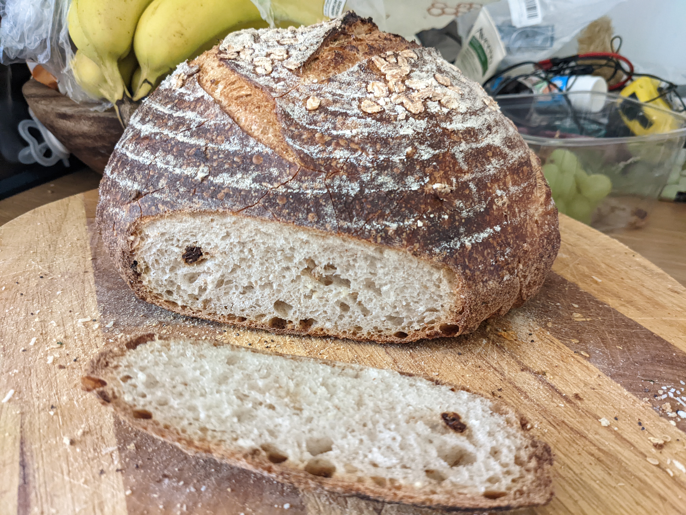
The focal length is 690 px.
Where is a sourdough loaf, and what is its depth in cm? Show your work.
Pixel: (327, 191)
Endpoints: (108, 167), (553, 212)
Size in the image = √((553 - 108)² + (212 - 167)²) = 447 px
Real size ≈ 20.2 cm
Distance = focal length · real size / size in the image = 690 · 20.2 / 447 = 31.2 cm
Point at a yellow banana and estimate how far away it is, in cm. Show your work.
Pixel: (95, 74)
Endpoints: (74, 75), (134, 68)
Size in the image = √((134 - 74)² + (75 - 68)²) = 60 px
Real size ≈ 3.6 cm
Distance = focal length · real size / size in the image = 690 · 3.6 / 60 = 41.4 cm
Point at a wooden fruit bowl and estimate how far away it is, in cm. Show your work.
Pixel: (75, 124)
Endpoints: (23, 86), (112, 152)
Size in the image = √((112 - 23)² + (152 - 86)²) = 111 px
Real size ≈ 6.9 cm
Distance = focal length · real size / size in the image = 690 · 6.9 / 111 = 42.9 cm
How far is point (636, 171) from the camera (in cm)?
48.7
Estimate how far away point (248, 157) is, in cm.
30.1
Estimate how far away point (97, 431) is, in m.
0.274
